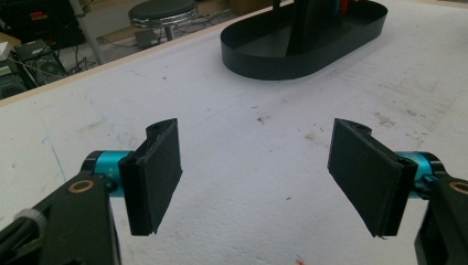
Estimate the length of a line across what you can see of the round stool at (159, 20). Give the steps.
True size ≈ 23.8 cm
Edge pixels: (130, 20), (187, 20)
Apparent size = 187 - 130 = 57 px
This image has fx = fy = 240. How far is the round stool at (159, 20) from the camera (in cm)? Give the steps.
Depth = focal length × true size / apparent size = 240 × 23.8 / 57 = 100.2 cm
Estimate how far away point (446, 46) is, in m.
0.33
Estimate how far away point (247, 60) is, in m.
0.28
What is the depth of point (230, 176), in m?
0.19
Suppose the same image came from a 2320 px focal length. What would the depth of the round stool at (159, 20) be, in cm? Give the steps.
Depth = focal length × true size / apparent size = 2320 × 23.8 / 57 = 968.7 cm
